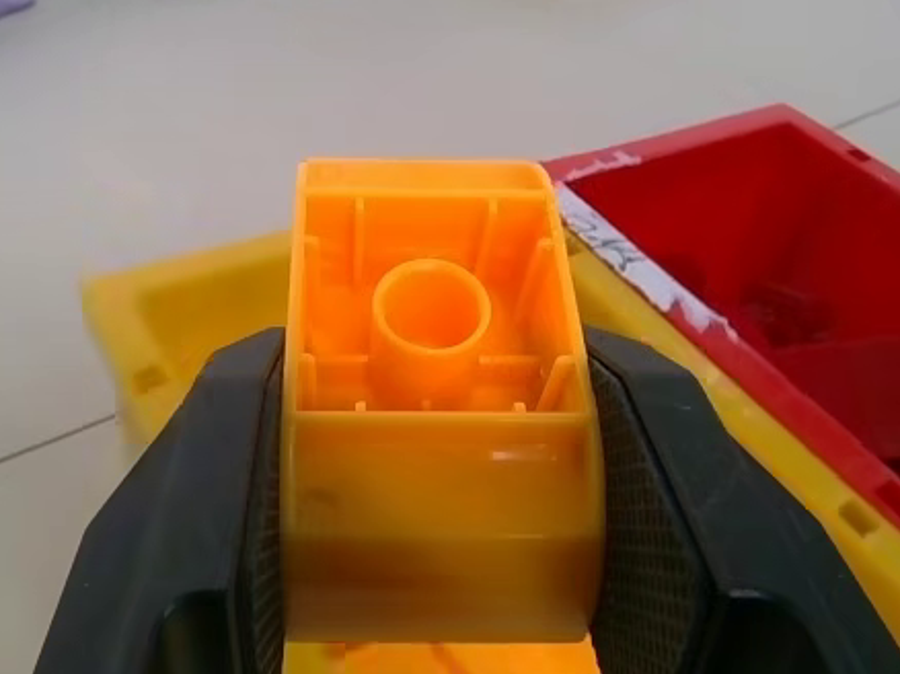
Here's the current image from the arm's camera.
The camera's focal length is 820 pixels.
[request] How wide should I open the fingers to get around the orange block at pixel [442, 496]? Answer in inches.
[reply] 1.2 inches
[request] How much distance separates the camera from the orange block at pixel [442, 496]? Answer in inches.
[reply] 3.0 inches
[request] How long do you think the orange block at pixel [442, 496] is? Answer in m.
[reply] 0.055 meters
